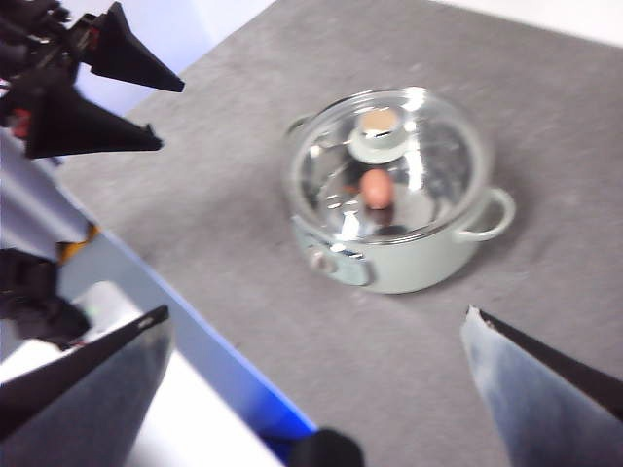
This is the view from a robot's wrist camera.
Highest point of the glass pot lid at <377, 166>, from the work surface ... 7.5 inches.
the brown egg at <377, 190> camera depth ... 20.2 inches.
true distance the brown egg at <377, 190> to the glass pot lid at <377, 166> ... 1.3 inches.
